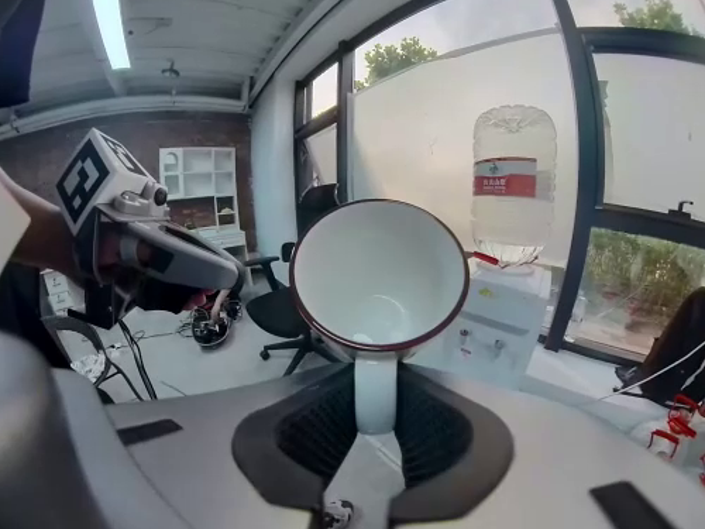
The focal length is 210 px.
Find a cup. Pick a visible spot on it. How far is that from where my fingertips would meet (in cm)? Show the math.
Where the fingertips would meet: at (367, 356), depth: about 10.7 cm
Cup: at (379, 272), depth: about 11.2 cm
Ahead = object depth - fingertip depth = 11.2 - 10.7 = 0.5 cm
Right of the fingertips: about 0.6 cm
Down from the fingertips: about -4.4 cm
Total distance = sqrt(ahead^2 + right^2 + down^2) = sqrt(0.5^2 + 0.6^2 + (-4.4)^2) = 4.5 cm
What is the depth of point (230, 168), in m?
2.505
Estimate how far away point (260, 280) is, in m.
2.608
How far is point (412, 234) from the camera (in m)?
0.114
